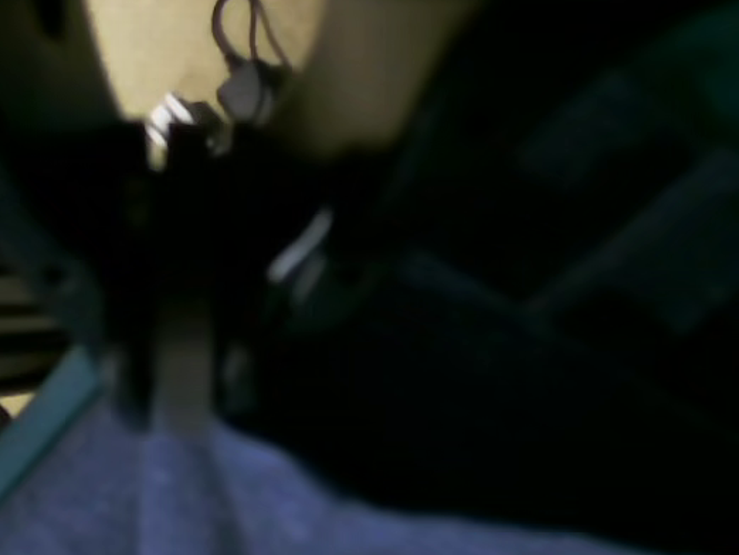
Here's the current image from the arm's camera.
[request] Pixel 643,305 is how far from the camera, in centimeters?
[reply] 17.0
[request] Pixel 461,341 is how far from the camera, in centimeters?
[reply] 17.6
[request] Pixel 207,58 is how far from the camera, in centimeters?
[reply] 105.4
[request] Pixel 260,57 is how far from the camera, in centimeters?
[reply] 102.9
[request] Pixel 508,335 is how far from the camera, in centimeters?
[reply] 17.4
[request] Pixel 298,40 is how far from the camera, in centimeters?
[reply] 102.1
